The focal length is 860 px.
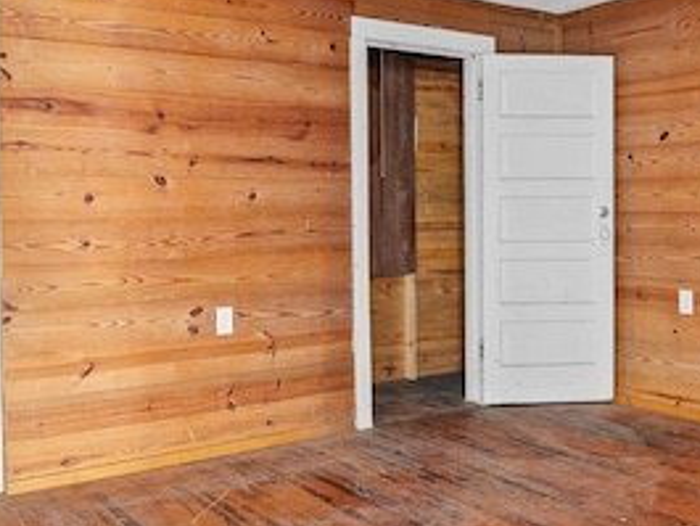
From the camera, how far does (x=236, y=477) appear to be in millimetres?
3759

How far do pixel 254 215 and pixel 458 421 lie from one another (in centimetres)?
155

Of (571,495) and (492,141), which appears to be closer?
(571,495)

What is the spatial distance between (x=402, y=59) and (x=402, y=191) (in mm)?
819

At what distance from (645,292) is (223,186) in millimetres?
2419

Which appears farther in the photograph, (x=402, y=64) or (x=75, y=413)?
(x=402, y=64)

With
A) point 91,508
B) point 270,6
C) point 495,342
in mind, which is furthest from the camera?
point 495,342

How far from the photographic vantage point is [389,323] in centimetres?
566

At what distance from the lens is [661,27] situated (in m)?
4.54

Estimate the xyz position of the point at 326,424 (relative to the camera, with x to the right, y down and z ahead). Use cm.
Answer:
(-11, 80, 438)

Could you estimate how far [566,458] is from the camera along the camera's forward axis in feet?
12.8

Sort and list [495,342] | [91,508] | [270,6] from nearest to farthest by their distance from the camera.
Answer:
1. [91,508]
2. [270,6]
3. [495,342]

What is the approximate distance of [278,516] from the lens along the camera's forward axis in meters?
3.30

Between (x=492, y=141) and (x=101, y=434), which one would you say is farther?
(x=492, y=141)

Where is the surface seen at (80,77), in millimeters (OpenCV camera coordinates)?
(-1128, -786, 3619)

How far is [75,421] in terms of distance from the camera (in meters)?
3.71

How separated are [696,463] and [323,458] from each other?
1660 mm

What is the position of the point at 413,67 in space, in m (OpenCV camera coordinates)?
(0.41, -1.26, 5.39)

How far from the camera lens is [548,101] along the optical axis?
475cm

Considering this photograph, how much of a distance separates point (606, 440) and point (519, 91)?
1943 millimetres

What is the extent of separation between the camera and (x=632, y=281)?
4802 millimetres

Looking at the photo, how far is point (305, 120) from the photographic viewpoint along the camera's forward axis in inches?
166

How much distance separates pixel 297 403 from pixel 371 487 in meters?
0.81
